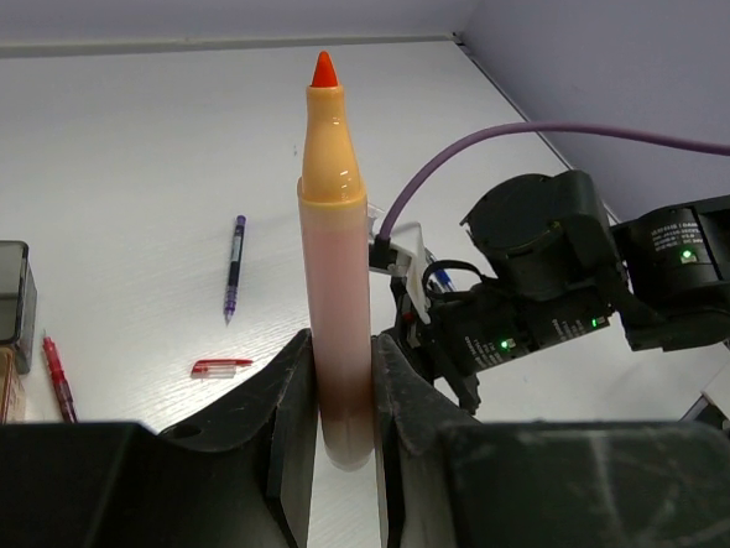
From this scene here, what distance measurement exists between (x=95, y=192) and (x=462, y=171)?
1.510 ft

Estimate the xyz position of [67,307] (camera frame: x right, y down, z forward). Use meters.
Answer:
(-0.240, 0.027, 0.386)

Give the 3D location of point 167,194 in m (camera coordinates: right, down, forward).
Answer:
(-0.196, -0.078, 0.481)

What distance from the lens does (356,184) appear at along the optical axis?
99 mm

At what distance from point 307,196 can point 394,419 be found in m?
0.046

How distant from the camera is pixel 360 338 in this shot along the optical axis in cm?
11.3

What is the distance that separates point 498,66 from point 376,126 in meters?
0.395

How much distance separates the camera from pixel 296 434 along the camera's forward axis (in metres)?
0.072

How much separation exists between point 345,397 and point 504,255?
178 millimetres

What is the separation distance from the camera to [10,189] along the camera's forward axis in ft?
1.386

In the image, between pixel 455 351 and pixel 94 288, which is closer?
pixel 455 351

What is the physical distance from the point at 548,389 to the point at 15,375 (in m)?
0.487

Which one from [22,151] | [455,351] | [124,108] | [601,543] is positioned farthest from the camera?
[124,108]

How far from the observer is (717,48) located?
0.658 meters

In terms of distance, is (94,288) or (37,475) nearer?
(37,475)

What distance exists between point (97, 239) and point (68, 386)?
13.7 centimetres

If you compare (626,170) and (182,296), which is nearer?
(182,296)

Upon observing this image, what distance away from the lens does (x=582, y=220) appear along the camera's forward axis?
0.830 feet

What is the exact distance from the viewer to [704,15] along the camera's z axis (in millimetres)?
658

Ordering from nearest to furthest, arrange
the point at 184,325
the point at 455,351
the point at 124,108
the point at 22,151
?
the point at 455,351 → the point at 184,325 → the point at 22,151 → the point at 124,108

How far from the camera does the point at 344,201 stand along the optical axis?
9.7cm

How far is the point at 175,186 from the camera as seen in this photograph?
0.490 meters

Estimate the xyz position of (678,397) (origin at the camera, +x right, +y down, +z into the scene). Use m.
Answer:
(0.395, 0.156, 0.599)
